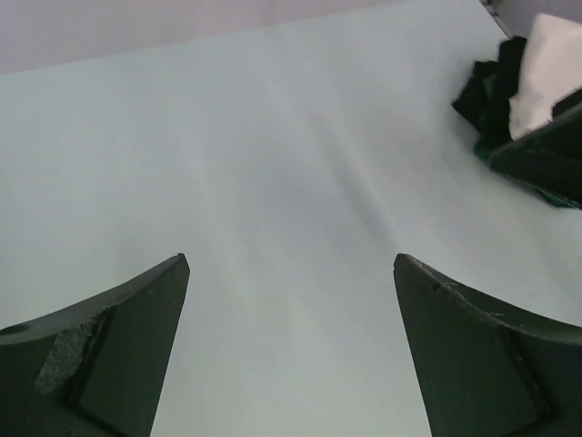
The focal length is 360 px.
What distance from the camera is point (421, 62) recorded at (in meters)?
0.592

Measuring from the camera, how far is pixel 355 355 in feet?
1.333

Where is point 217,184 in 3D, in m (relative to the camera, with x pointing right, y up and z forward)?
(-0.097, 0.047, 0.453)

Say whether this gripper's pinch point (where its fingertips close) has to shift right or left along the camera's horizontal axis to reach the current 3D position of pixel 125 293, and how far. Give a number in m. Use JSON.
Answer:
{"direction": "left", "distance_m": 0.046}

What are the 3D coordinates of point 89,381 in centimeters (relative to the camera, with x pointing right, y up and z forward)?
(-4.6, -3.6, 7.9)

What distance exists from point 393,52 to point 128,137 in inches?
17.23

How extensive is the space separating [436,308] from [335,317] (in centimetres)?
32.1

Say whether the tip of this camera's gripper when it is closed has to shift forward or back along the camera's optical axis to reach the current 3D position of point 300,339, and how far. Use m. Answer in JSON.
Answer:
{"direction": "forward", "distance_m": 0.253}

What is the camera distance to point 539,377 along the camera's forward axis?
0.063 meters

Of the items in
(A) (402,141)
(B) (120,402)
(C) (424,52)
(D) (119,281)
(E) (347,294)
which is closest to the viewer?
(B) (120,402)

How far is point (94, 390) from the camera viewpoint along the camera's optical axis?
3.18 inches

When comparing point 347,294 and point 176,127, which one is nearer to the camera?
point 347,294

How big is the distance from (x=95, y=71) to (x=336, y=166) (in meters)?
0.353

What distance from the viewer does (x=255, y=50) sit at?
0.540 m

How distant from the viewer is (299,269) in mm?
431

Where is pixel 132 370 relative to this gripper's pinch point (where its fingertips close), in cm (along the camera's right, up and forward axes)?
(-4.4, -2.4, -5.0)

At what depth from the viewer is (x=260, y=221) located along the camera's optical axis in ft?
1.457

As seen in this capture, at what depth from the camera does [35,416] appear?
66mm

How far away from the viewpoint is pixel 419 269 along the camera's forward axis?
4.91 inches

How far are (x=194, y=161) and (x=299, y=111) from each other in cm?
17.0

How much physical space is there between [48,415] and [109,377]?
0.061 ft

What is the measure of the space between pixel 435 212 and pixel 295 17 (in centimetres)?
38.0

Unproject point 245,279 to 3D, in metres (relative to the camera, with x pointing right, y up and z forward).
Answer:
(-0.056, -0.067, 0.416)

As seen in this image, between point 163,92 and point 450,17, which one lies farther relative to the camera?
point 450,17

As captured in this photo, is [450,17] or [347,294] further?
[450,17]

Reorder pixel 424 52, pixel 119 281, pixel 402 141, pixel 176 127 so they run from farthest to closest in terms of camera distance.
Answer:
pixel 424 52 → pixel 402 141 → pixel 176 127 → pixel 119 281

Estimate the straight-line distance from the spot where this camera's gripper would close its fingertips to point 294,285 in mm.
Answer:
279
